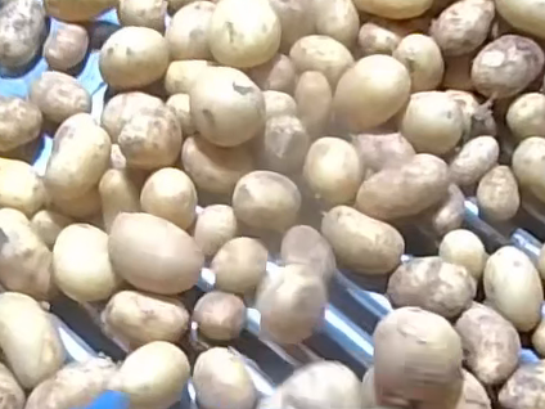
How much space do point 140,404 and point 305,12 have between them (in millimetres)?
295

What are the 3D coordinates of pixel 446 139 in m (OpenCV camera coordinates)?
(0.113, -0.042, 0.490)

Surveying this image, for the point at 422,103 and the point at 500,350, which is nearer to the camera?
the point at 500,350

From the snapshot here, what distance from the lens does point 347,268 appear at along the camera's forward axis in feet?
1.56

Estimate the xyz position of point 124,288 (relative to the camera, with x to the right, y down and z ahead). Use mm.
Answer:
(-93, 53, 463)

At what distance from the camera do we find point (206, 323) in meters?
0.45

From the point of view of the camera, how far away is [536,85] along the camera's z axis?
51.3 cm

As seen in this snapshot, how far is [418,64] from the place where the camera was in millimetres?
510

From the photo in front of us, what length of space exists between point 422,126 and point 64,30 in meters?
0.27

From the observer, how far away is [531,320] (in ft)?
1.49

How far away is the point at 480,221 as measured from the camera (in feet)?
1.67

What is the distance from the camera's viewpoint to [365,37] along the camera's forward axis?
1.794ft

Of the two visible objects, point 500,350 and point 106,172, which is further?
point 106,172

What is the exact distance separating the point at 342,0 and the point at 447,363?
284 mm

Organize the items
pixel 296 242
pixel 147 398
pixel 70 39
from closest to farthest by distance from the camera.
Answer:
pixel 147 398 → pixel 296 242 → pixel 70 39

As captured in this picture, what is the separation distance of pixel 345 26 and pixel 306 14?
32 mm

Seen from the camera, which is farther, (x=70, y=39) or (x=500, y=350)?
(x=70, y=39)

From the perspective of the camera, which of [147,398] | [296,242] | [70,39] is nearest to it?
[147,398]

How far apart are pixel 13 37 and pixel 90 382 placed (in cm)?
27.7

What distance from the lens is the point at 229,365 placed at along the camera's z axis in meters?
0.44

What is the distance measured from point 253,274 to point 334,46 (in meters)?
0.18

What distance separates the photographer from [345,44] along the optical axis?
0.55 metres

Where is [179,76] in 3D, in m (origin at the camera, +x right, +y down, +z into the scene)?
(-0.066, -0.091, 0.527)
